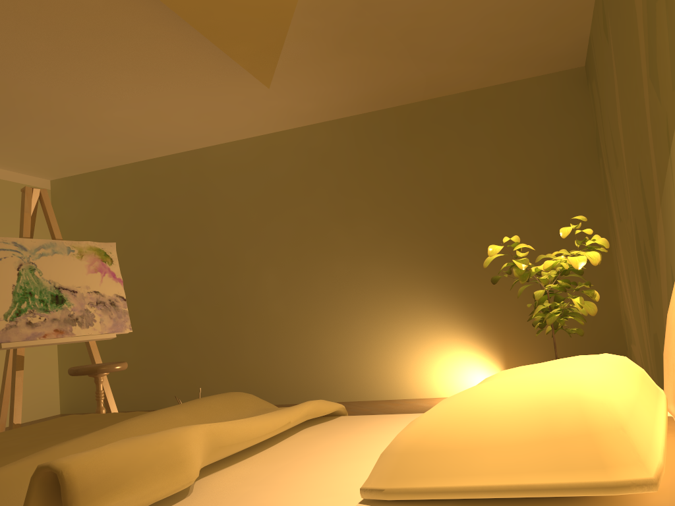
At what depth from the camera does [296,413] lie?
5.46 feet

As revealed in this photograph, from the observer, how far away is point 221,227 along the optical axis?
17.6 ft

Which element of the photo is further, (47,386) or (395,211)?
(47,386)

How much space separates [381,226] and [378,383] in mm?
1281

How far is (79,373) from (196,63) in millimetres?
2059

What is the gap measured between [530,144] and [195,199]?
3.01m

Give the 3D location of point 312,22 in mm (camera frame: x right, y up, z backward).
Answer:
(-142, 1329, -3363)

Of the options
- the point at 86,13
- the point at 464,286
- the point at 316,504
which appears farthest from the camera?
the point at 464,286

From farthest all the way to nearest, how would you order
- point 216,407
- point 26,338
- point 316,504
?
point 26,338 → point 216,407 → point 316,504

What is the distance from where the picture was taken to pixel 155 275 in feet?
18.3

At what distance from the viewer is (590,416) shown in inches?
35.4

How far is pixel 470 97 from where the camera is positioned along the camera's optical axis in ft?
15.3

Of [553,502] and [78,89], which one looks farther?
[78,89]

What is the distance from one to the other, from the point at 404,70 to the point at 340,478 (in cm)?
350

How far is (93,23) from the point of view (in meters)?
3.16

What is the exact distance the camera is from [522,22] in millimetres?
3616

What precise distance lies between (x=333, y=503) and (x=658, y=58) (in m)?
1.91

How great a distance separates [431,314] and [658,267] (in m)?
2.22

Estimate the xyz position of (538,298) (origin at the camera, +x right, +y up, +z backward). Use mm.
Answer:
(640, -146, -1865)

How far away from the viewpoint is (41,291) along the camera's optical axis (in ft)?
12.9

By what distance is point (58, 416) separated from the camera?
5.67 metres

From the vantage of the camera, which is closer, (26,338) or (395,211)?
(26,338)

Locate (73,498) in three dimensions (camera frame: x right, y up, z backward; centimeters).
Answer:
(-43, -40, -96)
